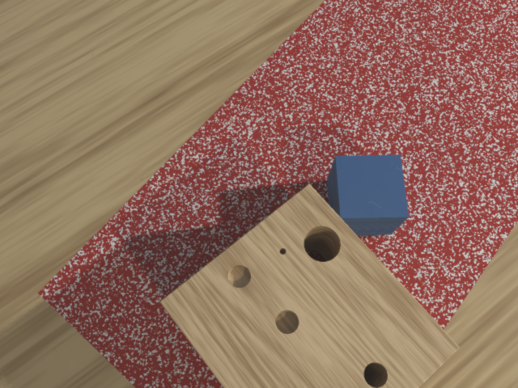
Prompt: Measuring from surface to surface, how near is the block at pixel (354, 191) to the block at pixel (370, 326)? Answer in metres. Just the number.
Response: 0.007

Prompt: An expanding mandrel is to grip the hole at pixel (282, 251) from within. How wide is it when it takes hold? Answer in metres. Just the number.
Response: 0.004

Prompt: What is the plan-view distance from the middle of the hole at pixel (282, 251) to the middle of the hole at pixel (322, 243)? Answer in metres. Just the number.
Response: 0.025

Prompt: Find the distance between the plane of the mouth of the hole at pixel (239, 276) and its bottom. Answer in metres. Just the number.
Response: 0.005

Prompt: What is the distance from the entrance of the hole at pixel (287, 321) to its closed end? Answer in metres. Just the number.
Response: 0.009

